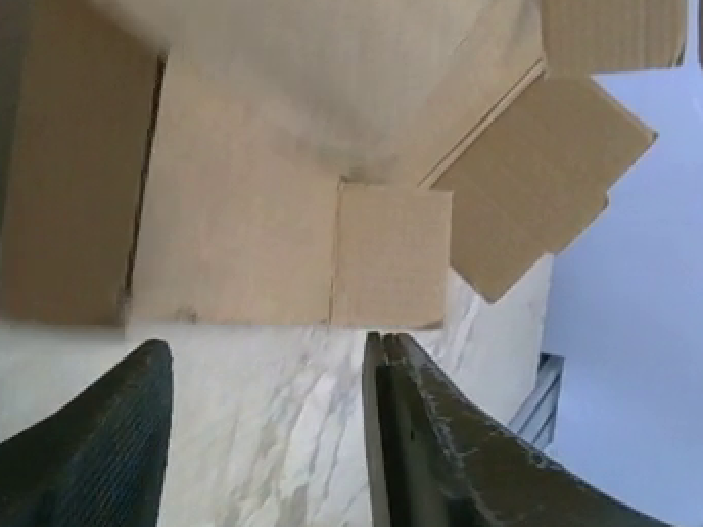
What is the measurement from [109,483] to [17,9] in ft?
0.294

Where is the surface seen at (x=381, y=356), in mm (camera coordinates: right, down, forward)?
(4, 14, 140)

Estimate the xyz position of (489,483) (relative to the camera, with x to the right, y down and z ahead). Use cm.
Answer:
(1.4, 2.2, 9.0)

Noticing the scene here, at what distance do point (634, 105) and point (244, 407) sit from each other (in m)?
0.502

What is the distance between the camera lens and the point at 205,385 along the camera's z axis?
0.233 metres

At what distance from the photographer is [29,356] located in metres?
0.169

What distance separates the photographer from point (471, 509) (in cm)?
8.2

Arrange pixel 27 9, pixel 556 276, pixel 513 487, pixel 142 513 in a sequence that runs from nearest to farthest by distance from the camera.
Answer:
1. pixel 513 487
2. pixel 142 513
3. pixel 27 9
4. pixel 556 276

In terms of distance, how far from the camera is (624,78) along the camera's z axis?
26.03 inches

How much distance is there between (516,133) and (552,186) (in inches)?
0.91

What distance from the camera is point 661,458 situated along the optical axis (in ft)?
2.348

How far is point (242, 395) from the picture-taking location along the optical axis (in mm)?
253

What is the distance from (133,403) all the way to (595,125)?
0.774 ft

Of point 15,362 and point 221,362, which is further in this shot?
point 221,362

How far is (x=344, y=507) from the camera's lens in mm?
347

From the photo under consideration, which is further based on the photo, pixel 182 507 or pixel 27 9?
pixel 182 507

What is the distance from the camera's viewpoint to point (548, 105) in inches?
12.36

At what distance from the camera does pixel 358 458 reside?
350 millimetres

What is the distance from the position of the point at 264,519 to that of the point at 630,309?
48.7 centimetres

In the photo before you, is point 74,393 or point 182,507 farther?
point 182,507

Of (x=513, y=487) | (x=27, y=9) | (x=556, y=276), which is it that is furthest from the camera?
(x=556, y=276)

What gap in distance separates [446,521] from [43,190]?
0.228ft

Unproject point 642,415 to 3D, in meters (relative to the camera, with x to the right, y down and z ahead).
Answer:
(0.230, 0.119, 0.716)
